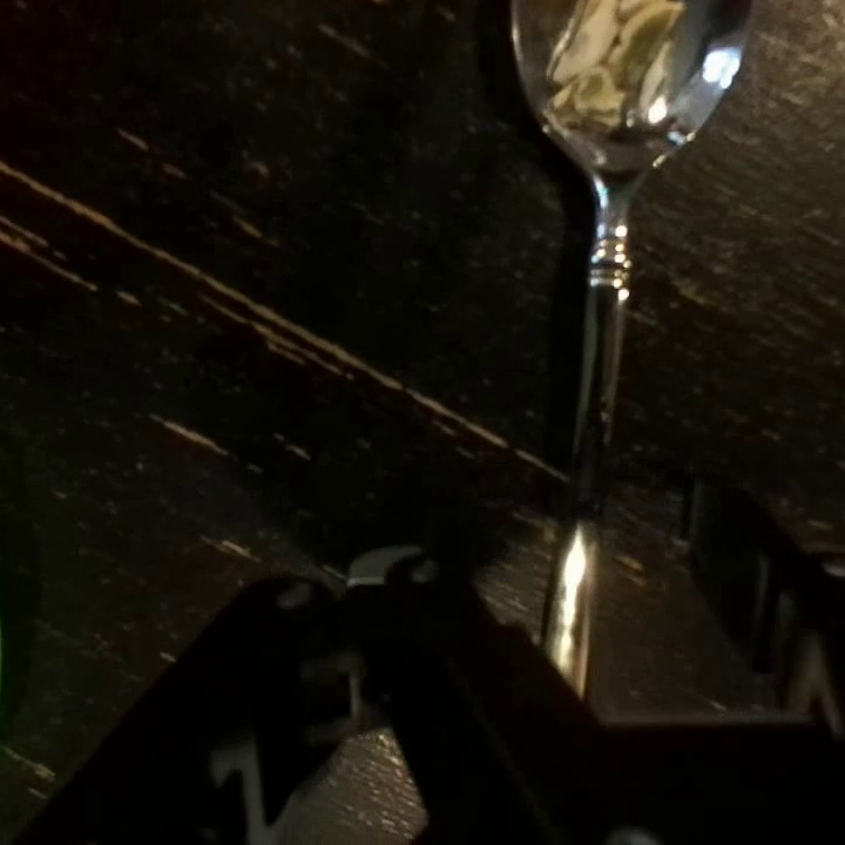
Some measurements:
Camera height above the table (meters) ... 0.17
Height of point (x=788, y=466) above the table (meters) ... 0.00
